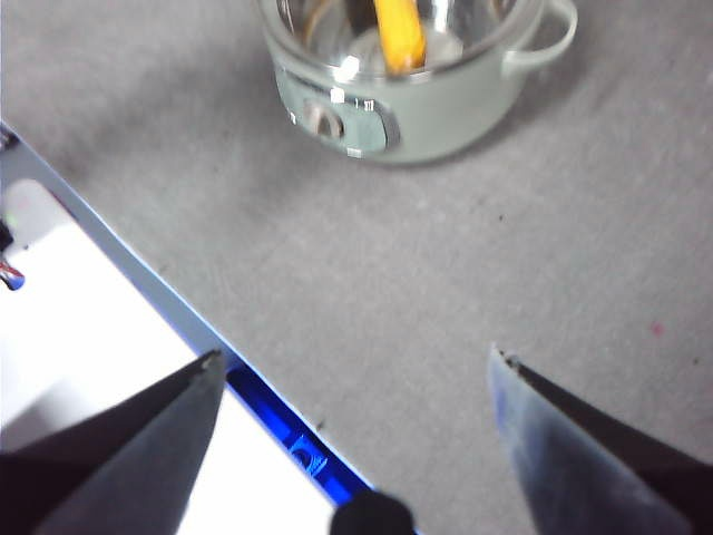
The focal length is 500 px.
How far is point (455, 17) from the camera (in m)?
0.51
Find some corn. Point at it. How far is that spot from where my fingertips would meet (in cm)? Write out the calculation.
Where the fingertips would meet: pixel (364, 362), depth ≈ 13.4 cm
Corn: pixel (399, 32), depth ≈ 44.1 cm
Forward = object depth − fingertip depth = 44.1 − 13.4 = 30.7 cm
Right of the fingertips ≈ 3.0 cm
Down from the fingertips ≈ -23.0 cm
Total distance = √(forward² + right² + down²) = √(30.7² + 3.0² + (-23.0)²) = 38.5 cm
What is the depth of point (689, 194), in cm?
45.2
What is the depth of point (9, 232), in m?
0.52
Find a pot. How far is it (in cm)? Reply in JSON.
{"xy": [412, 105], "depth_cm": 39.3}
